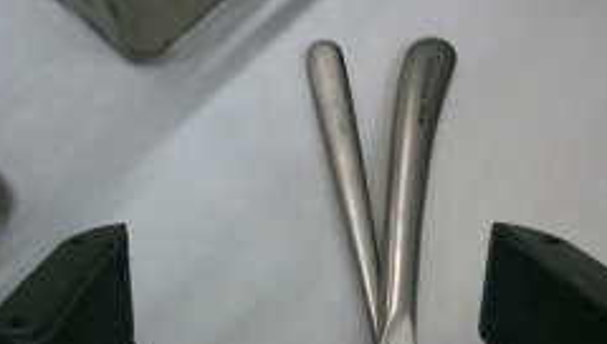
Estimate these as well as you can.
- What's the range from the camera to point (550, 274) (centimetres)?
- From the lens, point (550, 274) is about 8.4 centimetres away.
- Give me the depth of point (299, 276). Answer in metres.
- Seen from the camera, point (299, 276) lies at a depth of 0.173 metres.
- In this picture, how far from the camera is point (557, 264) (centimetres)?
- The estimated depth of point (557, 264) from the camera is 8.5 centimetres.
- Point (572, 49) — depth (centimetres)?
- Looking through the camera, point (572, 49) is about 22.0 centimetres away.
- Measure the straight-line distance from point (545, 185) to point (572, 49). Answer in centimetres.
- Point (572, 49) lies at a distance from point (545, 185) of about 5.9 centimetres.
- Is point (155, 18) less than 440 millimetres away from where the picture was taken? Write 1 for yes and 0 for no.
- 1
